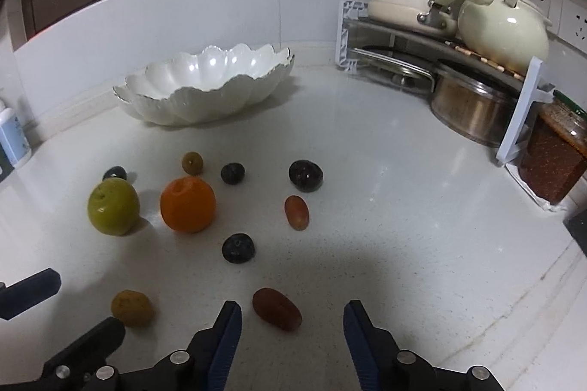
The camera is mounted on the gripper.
Trimming the image from the top edge downward, which of the small olive-coloured fruit seen at <113, 201> or the dark red oblong fruit seen at <272, 307> stays visible longer? Answer: The dark red oblong fruit.
Sweeping the dark red oblong fruit seen at <272, 307> farther from the small olive-coloured fruit seen at <113, 201>: fingers go on which side of the dark red oblong fruit seen at <272, 307>, right or left, in the camera view? Answer: Left.
After the dark red oblong fruit seen at <272, 307> and the small olive-coloured fruit seen at <113, 201> trade places, the small olive-coloured fruit seen at <113, 201> ends up on which side of where it started in the image, left or right? Answer: Right.
Would the orange fruit seen at <187, 201> be right of centre in a horizontally flipped copy of this image? Answer: Yes.
